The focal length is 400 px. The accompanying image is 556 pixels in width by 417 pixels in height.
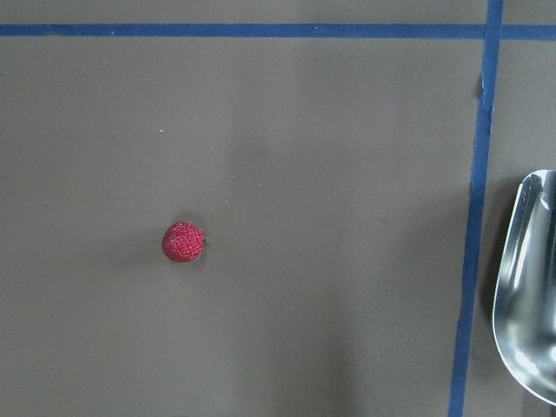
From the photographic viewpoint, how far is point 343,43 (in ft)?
0.96

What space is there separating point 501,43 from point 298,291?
227mm

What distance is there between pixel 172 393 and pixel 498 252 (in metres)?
0.27

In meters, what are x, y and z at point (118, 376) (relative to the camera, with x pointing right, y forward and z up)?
(-0.134, 0.336, -0.142)

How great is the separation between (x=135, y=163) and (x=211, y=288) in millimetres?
118

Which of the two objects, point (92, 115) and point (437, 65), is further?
point (92, 115)

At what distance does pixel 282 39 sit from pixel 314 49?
0.03 metres

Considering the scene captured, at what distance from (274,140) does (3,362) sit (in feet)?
1.02

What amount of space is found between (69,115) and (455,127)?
30.2cm

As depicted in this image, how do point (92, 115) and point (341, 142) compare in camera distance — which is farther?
point (92, 115)

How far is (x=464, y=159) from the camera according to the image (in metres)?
0.28

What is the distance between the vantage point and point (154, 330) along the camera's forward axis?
1.078 ft

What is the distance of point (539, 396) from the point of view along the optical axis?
26.1 cm

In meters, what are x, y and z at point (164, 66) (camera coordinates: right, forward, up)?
(-0.090, 0.316, 0.111)

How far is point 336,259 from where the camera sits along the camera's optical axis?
0.30m

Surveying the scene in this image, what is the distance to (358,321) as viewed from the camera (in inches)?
11.85

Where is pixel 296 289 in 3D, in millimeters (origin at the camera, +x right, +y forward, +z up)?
(13, 308, -63)

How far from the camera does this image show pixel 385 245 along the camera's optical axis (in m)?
0.29

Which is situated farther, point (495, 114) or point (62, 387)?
point (62, 387)

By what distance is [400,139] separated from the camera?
0.29 m

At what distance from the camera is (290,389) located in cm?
31.2
